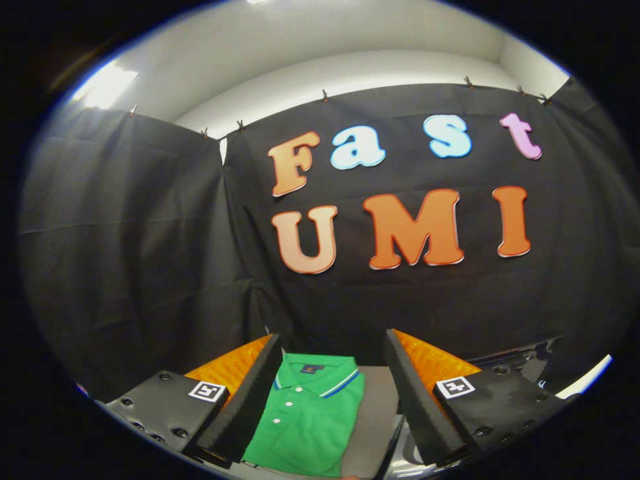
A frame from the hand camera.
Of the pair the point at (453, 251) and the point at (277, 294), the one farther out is the point at (277, 294).
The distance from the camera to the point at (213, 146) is 109 centimeters.
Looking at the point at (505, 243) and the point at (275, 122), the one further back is the point at (275, 122).
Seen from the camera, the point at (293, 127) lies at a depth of 103 centimeters.
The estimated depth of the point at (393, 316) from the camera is 82 centimeters.
